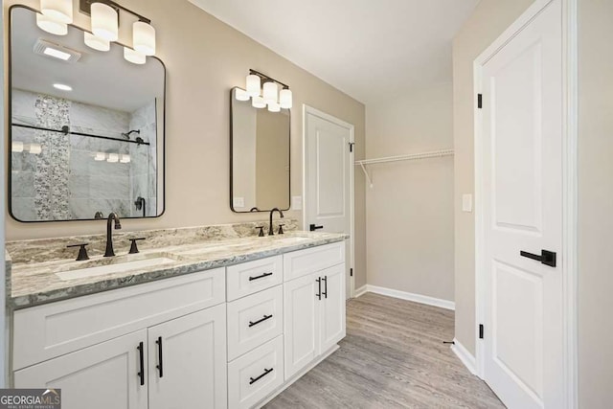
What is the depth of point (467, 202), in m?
2.04
